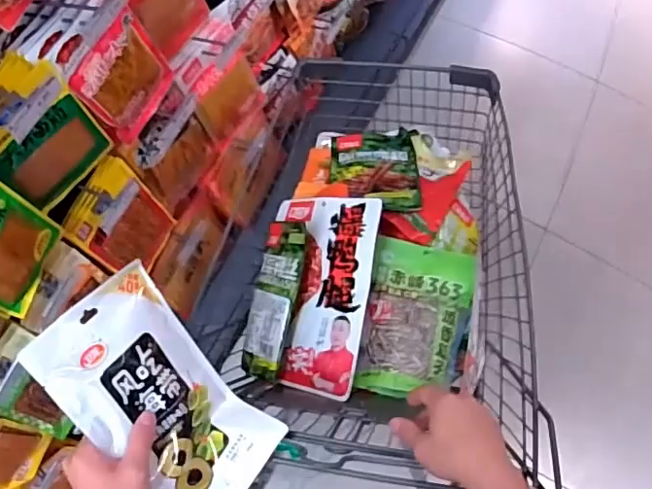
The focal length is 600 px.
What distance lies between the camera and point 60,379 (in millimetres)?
497

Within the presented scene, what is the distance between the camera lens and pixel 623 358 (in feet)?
4.543

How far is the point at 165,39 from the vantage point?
3.379 feet

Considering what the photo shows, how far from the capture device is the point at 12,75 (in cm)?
77.2

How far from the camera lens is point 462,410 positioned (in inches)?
21.69

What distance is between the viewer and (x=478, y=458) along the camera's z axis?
1.656 ft

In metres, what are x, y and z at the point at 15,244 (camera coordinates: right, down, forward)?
(-0.481, -0.009, 0.846)

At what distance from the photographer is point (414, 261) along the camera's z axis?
99.2 centimetres

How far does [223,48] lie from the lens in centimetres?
110.7

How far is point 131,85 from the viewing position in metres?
0.956
